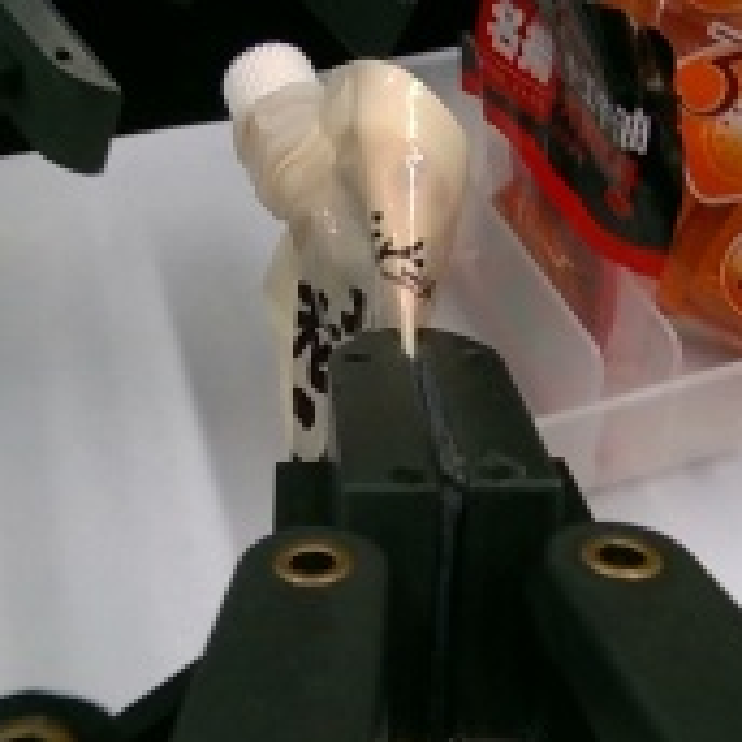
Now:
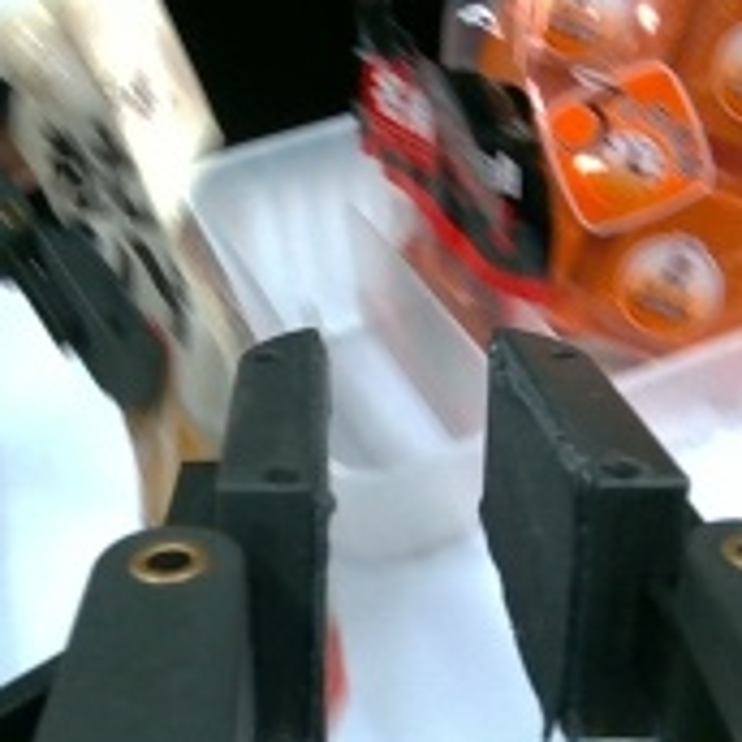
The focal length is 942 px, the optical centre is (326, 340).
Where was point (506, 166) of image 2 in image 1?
[638, 120]
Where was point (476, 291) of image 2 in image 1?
[576, 253]
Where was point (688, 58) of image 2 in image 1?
out of view
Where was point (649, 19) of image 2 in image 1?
out of view
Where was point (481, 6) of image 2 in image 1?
out of view
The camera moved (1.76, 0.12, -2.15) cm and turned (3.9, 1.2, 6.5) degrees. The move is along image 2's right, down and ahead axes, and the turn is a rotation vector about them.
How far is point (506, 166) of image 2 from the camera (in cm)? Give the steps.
In image 1: (638, 120)
Lens distortion: small
Corrected for the turn = (638, 120) rotated by (-3.9, -1.2, -6.5) degrees = (589, 156)
Shift in x = 589 - 506 = 83 px
Pixels from centre = 589 - 326 = 263 px
Depth = (focal length × move right - pixels from centre × move ahead) / shift = (942 × 1.76 - 263 × (-2.15)) / 83 = (1657.92 - (-565.45)) / 83 = 2223.37 / 83 = 26.8 cm
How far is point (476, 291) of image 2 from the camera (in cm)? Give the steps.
In image 1: (576, 253)
Lens distortion: small
Corrected for the turn = (576, 253) rotated by (-3.9, -1.2, -6.5) degrees = (546, 291)
Shift in x = 546 - 476 = 70 px
Pixels from centre = 546 - 326 = 220 px
Depth = (focal length × move right - pixels from centre × move ahead) / shift = (942 × 1.76 - 220 × (-2.15)) / 70 = (1657.92 - (-473)) / 70 = 2130.92 / 70 = 30.4 cm
